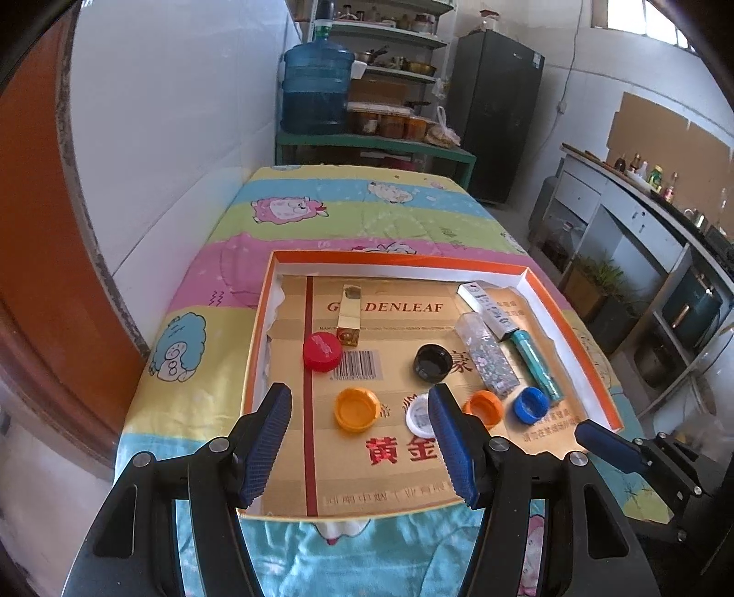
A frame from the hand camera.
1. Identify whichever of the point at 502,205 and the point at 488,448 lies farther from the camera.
the point at 502,205
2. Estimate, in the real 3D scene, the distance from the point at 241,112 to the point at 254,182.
15.9 cm
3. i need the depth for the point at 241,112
42.6 cm
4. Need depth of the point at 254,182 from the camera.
50.1 cm
